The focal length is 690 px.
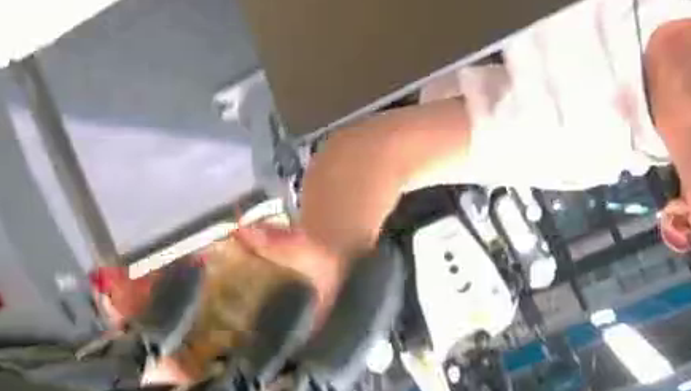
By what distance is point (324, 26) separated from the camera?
277 mm

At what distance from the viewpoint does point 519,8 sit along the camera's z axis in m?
0.255

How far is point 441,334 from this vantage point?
6.451ft

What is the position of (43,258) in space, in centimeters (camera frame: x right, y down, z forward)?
(-61.3, 12.8, 135.3)

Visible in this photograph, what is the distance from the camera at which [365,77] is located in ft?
0.871

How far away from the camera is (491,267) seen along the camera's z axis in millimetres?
2010

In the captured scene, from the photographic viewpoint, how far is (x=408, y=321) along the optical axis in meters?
2.063

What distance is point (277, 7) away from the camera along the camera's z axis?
0.937ft

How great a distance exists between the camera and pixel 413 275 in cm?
199.0

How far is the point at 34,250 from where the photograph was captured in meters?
1.341
